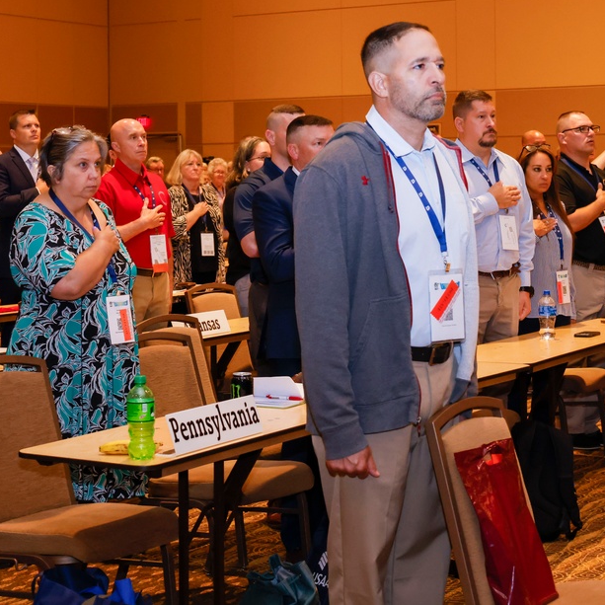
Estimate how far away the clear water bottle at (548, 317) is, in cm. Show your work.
Endpoints: (547, 289), (547, 339)
True size ~ 24.2 cm
Size in the image = 339 - 289 = 50 px
Focal length ~ 1130 px
Distance from the camera = focal length * true size / size in the image = 1130 * 24.2 / 50 = 546.9 cm
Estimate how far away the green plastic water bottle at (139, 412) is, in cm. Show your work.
Endpoints: (139, 374), (142, 460)
True size ~ 23.2 cm
Size in the image = sqrt((142 - 139)**2 + (460 - 374)**2) = 86 px
Distance from the camera = focal length * true size / size in the image = 1130 * 23.2 / 86 = 304.8 cm
